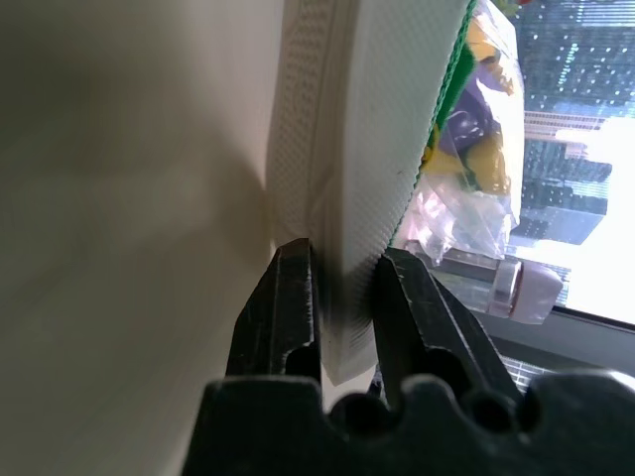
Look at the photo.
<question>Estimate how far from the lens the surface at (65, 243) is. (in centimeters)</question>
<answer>7.6 cm</answer>
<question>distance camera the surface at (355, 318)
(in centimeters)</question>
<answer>8.9 cm</answer>
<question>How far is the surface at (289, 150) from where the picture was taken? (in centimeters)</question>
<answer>9.0 cm</answer>
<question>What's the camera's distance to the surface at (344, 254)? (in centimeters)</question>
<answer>7.8 cm</answer>
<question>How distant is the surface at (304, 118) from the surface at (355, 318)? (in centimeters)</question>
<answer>4.5 cm</answer>
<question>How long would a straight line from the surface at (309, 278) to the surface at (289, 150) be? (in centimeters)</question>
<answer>3.2 cm</answer>
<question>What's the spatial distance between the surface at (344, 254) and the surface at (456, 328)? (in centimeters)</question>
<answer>2.5 cm</answer>
